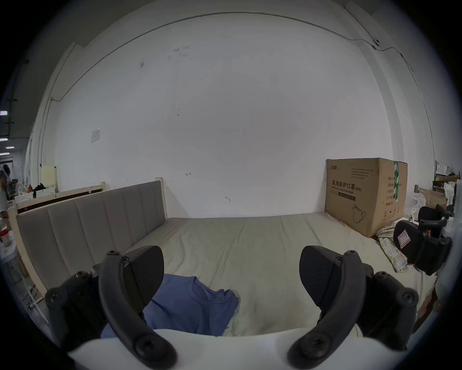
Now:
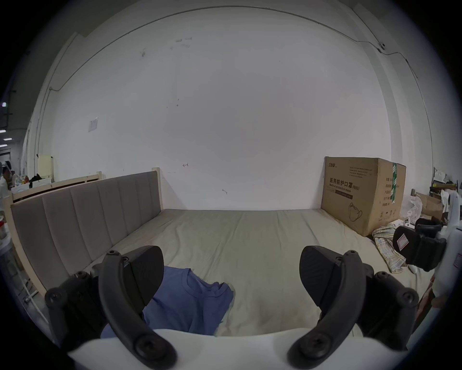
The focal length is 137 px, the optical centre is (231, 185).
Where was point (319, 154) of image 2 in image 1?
[320, 157]
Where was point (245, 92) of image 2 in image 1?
[244, 99]
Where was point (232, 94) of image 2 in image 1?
[232, 102]
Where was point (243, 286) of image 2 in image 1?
[248, 292]
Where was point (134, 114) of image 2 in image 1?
[136, 125]
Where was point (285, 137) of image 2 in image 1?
[286, 142]
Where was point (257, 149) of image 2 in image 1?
[258, 155]
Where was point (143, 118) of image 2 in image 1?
[144, 128]
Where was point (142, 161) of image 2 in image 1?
[145, 171]
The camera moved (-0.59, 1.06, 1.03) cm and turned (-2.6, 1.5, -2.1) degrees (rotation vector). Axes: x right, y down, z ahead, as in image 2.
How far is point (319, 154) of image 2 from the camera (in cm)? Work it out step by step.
Same point in image 1: (320, 157)
Lens distortion: too large to triangulate
Depth ≈ 104.9 cm
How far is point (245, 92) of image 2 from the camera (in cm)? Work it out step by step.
Same point in image 1: (244, 99)
Lens distortion: too large to triangulate
Depth ≈ 97.6 cm
